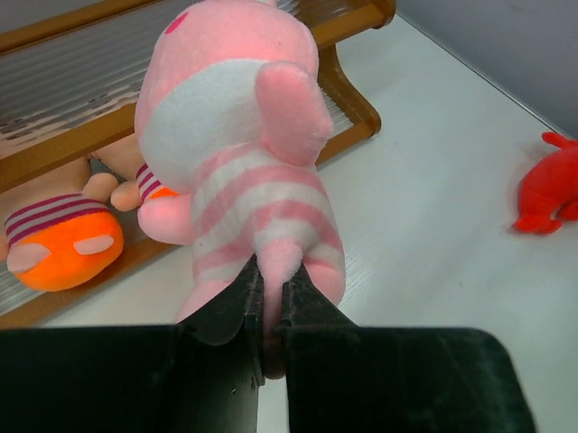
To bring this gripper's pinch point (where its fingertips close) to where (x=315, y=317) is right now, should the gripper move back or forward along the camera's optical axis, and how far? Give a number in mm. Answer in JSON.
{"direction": "back", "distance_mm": 68}

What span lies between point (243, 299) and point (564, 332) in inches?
17.36

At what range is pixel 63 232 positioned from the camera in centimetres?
29.8

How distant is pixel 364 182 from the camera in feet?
1.461

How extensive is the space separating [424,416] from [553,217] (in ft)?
1.672

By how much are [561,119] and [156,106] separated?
1.965ft

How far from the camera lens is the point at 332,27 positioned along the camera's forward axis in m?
0.328

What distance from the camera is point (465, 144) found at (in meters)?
0.481

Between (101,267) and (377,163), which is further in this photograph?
(377,163)

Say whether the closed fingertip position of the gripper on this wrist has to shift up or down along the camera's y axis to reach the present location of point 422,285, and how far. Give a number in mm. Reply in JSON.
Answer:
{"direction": "down", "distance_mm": 56}

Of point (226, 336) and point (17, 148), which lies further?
point (17, 148)

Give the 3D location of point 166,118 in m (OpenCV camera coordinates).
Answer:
(-0.054, -0.044, 0.151)

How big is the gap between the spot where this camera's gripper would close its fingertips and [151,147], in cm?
7.9

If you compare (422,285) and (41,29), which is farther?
(422,285)

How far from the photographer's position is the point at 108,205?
1.151 ft

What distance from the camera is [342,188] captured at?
0.439m

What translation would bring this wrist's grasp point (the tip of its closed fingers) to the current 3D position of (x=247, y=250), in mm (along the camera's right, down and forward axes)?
(-12, -5, -12)

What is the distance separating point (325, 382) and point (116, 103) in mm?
344

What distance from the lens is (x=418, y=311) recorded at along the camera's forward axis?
0.384 meters

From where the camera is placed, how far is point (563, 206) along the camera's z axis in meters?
0.433

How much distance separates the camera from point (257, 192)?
5.39 inches

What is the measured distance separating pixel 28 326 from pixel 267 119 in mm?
344

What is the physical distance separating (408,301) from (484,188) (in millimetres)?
190

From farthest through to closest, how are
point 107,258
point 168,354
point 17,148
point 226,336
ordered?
point 107,258 > point 17,148 > point 226,336 > point 168,354

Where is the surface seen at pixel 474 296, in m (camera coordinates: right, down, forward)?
(0.206, 0.084, 0.396)

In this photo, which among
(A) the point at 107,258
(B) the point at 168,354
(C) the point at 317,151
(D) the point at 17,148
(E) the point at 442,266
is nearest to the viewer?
(B) the point at 168,354

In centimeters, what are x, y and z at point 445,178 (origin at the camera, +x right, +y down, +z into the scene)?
(20.0, -5.6, 45.7)
